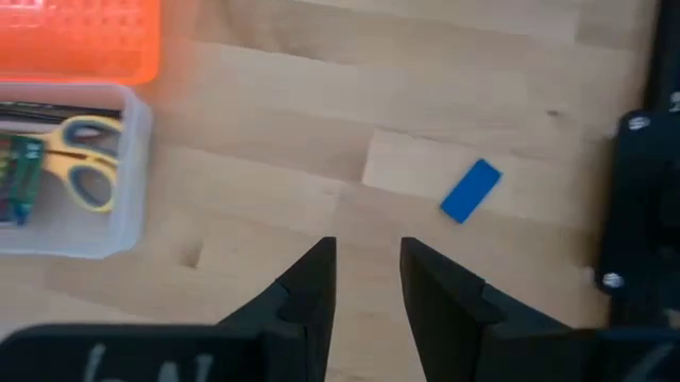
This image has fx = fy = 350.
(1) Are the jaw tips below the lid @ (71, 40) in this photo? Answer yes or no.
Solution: Yes
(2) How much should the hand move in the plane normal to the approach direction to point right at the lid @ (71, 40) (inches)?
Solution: Left: 10.0 inches; up: 3.0 inches
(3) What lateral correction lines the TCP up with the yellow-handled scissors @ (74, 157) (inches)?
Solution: Left: 9.1 inches
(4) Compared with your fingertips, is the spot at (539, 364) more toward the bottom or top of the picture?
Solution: Bottom
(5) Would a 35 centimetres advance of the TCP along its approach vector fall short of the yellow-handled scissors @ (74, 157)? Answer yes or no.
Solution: No
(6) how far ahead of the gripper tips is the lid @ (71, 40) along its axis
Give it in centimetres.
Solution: 24.0 centimetres
